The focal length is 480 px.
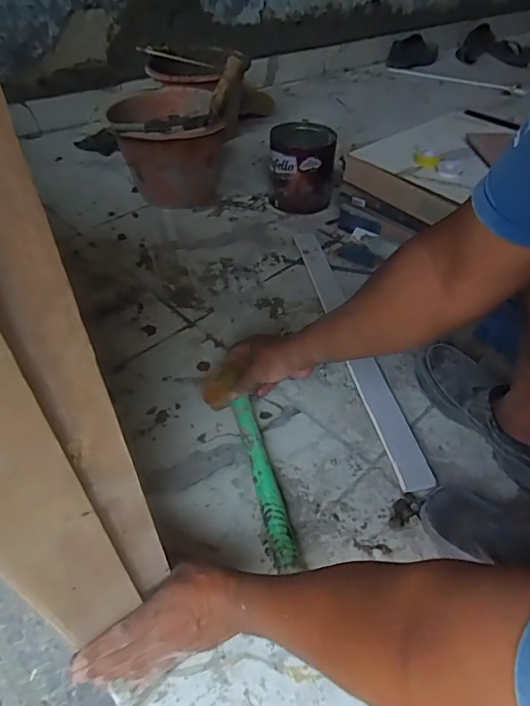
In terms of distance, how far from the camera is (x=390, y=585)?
0.295 meters

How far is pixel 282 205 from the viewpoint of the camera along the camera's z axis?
3.715ft

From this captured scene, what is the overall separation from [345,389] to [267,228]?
48.4cm

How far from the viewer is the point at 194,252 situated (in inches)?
40.21

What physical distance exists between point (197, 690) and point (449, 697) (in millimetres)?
362

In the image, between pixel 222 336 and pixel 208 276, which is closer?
pixel 222 336

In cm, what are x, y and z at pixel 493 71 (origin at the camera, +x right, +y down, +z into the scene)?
(87.2, -107.4, 183.0)

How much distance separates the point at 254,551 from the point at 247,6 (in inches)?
66.08

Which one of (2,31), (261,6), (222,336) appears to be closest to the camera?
(222,336)

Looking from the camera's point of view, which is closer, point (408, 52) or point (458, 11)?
point (408, 52)

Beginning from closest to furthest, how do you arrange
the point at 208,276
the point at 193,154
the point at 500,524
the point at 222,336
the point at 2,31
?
the point at 500,524, the point at 222,336, the point at 208,276, the point at 193,154, the point at 2,31

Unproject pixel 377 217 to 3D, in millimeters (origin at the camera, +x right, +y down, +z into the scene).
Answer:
(239, -288, 1019)

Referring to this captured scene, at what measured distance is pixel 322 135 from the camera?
1091 millimetres

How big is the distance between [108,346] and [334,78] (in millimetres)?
1486

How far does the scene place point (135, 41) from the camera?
147.7 cm

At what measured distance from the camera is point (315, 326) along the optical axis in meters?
0.575

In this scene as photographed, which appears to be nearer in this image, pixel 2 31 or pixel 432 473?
pixel 432 473

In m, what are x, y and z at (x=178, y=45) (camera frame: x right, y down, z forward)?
(-0.277, -0.981, 1.532)

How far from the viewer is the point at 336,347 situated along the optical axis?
54.9 cm

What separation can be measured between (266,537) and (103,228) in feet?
2.633

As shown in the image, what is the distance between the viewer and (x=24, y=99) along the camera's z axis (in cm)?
141.3

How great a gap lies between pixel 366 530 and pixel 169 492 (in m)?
0.257

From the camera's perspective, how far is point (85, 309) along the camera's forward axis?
0.869 metres
